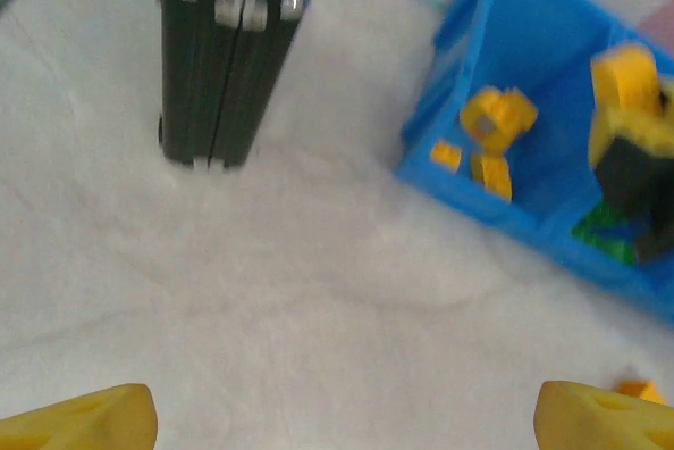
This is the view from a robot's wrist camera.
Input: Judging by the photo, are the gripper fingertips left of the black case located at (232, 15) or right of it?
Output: right
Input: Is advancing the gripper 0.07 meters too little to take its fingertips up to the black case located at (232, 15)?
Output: yes
